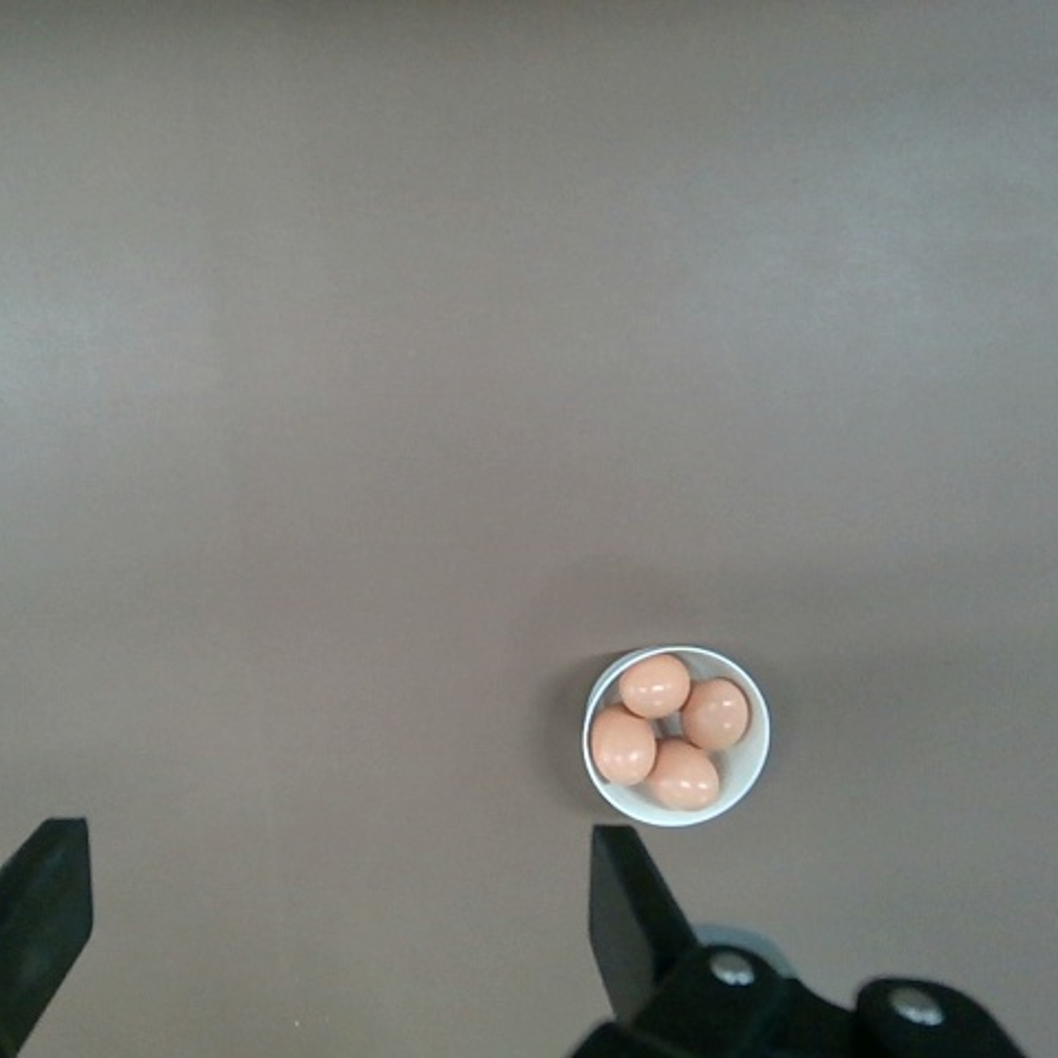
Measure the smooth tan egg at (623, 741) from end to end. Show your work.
Real size ≈ 4.5 cm
Endpoints: (623, 710), (623, 783)
Apparent size = 783 − 710 = 73 px
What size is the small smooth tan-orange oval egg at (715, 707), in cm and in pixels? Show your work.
Real size ≈ 4.5 cm
Endpoints: (715, 679), (715, 750)
Apparent size = 750 − 679 = 71 px
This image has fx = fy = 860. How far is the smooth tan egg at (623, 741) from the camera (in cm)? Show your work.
Depth = focal length × real size / apparent size = 860 × 4.5 / 73 = 53.0 cm
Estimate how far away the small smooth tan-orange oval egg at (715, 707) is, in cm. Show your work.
Depth = focal length × real size / apparent size = 860 × 4.5 / 71 = 54.5 cm
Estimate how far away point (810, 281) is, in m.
0.546
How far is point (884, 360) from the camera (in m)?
0.552
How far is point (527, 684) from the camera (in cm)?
58.1
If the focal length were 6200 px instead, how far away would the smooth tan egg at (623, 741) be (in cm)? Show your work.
Depth = focal length × real size / apparent size = 6200 × 4.5 / 73 = 382.2 cm
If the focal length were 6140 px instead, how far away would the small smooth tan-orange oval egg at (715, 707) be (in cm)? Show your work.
Depth = focal length × real size / apparent size = 6140 × 4.5 / 71 = 389.2 cm
